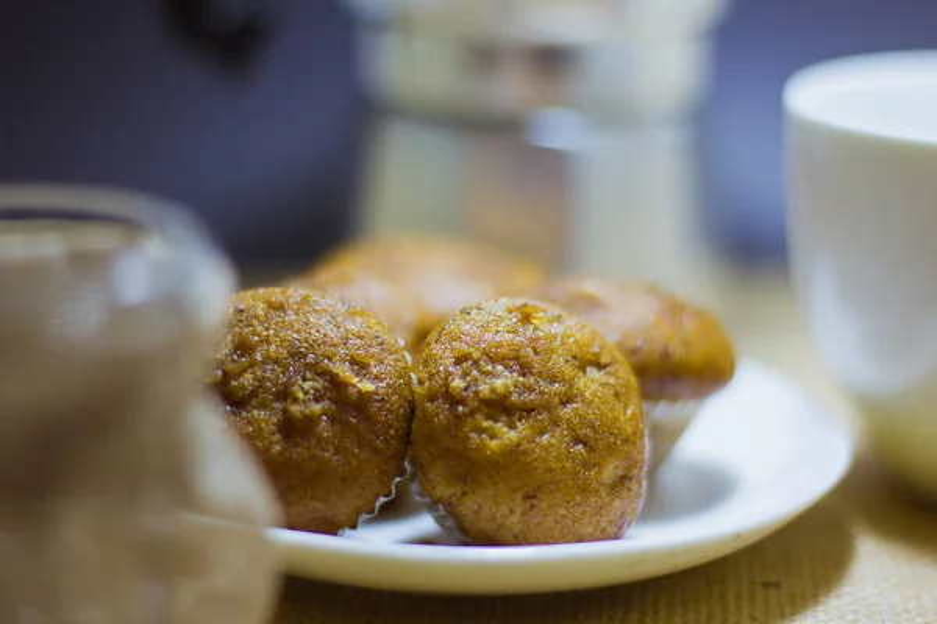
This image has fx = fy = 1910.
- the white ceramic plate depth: 40.7 cm
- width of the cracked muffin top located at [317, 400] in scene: 5.2 cm
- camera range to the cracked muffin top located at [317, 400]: 41.0 cm
